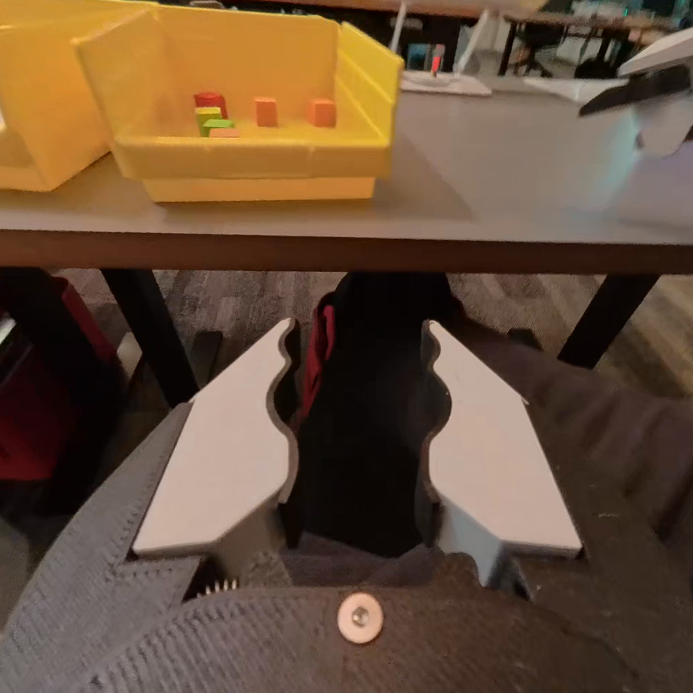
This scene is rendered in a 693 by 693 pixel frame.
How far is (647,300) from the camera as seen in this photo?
4.811 feet

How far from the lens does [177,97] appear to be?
0.454 m

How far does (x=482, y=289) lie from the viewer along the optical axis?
1518mm

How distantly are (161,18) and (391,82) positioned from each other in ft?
1.091

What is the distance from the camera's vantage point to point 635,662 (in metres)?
0.045

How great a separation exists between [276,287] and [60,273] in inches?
32.48

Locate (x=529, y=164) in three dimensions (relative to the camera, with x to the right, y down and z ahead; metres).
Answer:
(0.205, -0.200, 0.415)

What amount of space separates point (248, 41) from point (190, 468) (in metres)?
0.557

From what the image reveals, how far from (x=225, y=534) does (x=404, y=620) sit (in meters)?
0.033

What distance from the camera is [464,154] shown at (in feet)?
1.419

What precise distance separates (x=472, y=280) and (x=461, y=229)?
4.438ft

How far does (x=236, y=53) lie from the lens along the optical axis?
476mm

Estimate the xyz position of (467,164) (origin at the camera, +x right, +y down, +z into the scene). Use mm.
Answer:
(132, -194, 407)

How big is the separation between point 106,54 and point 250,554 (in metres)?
0.367

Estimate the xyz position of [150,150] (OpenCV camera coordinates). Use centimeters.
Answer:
(-13.8, -13.8, 28.3)

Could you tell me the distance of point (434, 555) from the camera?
226 millimetres

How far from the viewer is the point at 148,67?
38.2cm

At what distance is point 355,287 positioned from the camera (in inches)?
22.05
